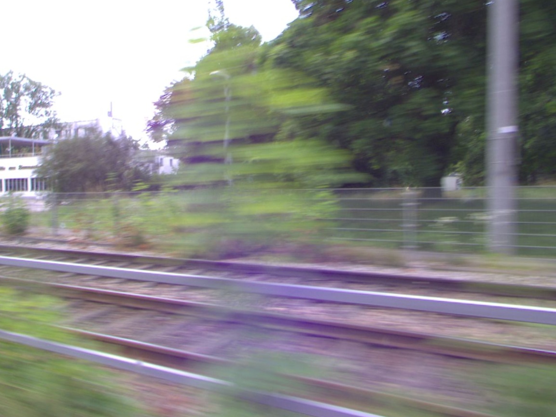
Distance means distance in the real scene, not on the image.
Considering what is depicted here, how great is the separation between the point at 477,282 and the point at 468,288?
933mm

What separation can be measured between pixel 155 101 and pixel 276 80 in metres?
26.6

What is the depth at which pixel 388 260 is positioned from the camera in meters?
9.20

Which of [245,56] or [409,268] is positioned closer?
[245,56]

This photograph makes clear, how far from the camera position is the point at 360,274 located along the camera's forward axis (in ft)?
25.6

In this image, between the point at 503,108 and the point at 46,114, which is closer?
the point at 503,108

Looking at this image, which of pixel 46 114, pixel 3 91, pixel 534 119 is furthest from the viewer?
pixel 46 114

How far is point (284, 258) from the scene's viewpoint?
9880mm

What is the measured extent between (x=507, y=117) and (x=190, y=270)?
7327 mm

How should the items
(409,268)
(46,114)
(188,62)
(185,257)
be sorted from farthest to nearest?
1. (46,114)
2. (185,257)
3. (409,268)
4. (188,62)

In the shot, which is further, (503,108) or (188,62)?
(503,108)

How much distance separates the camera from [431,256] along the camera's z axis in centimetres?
1074

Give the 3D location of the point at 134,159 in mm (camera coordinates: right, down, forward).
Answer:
(-7345, -2371, 23374)

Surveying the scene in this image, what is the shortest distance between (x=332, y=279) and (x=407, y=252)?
3970mm

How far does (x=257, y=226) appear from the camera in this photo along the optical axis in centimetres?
187

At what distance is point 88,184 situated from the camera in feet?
76.0

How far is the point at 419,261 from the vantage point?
31.2 feet

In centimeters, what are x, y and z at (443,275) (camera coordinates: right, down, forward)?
(280, 110, 870)

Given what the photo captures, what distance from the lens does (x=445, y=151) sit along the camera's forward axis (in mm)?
17865

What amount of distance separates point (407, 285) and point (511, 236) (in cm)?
442

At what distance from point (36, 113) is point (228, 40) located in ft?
253

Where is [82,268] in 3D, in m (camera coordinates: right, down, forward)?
(-3.62, 1.07, 8.39)

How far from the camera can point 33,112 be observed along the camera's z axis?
70.9 m
